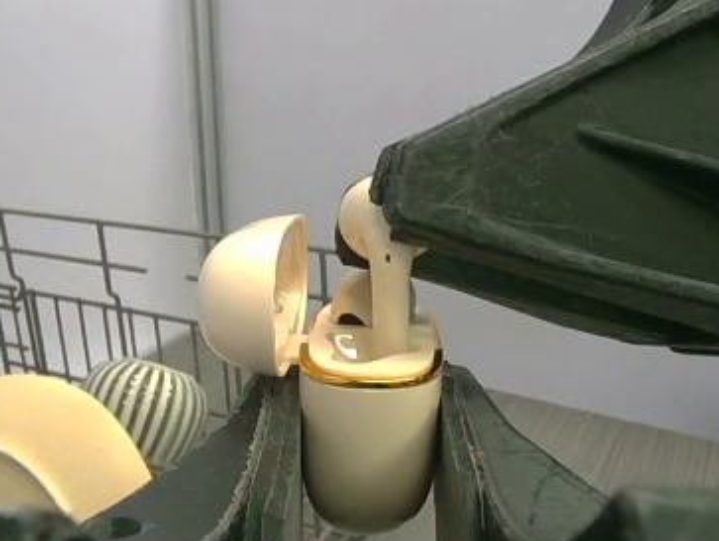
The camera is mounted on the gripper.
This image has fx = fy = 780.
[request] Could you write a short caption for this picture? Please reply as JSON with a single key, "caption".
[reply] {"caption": "Dark gripper fingers handling an earbud at its open charging case"}
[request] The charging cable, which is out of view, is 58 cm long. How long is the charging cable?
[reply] The charging cable is 58 cm long.
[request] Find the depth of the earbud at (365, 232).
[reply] Close to 0.122 m.
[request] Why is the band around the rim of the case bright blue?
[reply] It isn't blue; it's gold.
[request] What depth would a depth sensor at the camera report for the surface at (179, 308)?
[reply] Roughly 1.038 m.
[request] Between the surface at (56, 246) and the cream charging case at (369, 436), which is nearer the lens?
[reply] It looks like the cream charging case at (369, 436) is nearer.
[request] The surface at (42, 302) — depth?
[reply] The depth is 0.834 m.
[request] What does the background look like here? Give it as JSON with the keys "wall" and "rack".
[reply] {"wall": "plain pale grey", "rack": "grey metal wire"}
